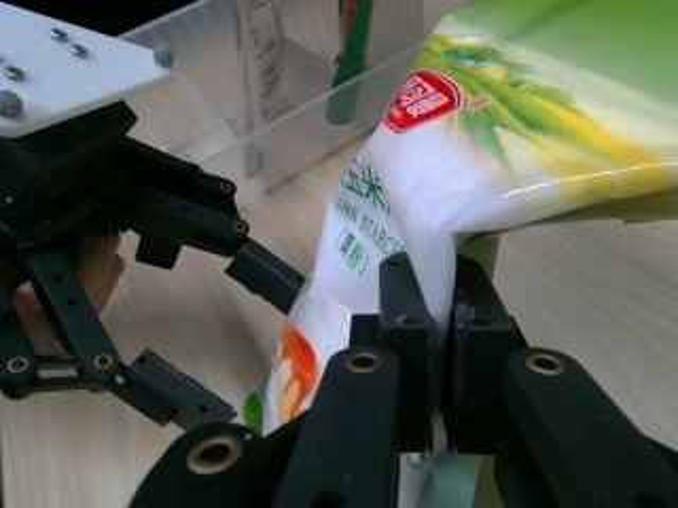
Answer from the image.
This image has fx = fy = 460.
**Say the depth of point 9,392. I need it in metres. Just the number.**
0.149

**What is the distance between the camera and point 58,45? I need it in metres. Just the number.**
0.149

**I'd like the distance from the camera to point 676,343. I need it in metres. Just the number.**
0.191

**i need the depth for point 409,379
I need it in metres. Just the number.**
0.076

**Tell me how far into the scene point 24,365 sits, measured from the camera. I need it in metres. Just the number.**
0.150

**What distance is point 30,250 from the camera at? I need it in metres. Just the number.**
0.167

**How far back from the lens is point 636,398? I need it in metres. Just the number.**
0.182

